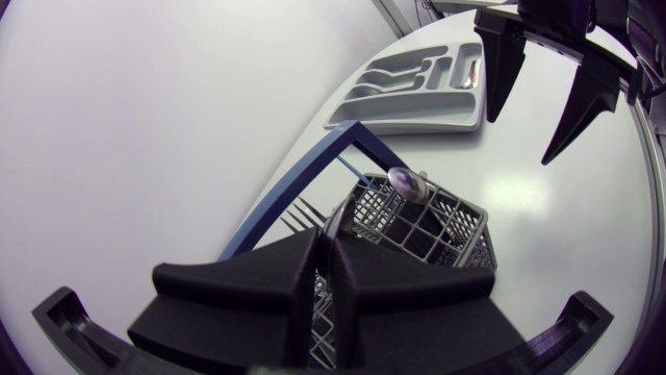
Of the surface at column 292, row 125 and the surface at column 365, row 165, the more distant from the viewpoint is the surface at column 292, row 125.
In camera coordinates, the surface at column 244, row 134 has a depth of 68.5cm.
Out of the surface at column 475, row 177 and the surface at column 258, row 103, the one further from the camera is the surface at column 258, row 103.
